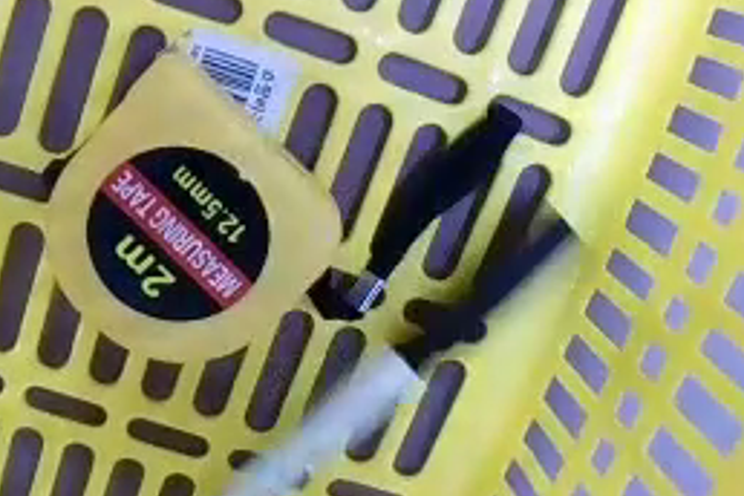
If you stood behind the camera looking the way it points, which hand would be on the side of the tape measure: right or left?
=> left
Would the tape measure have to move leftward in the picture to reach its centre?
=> no
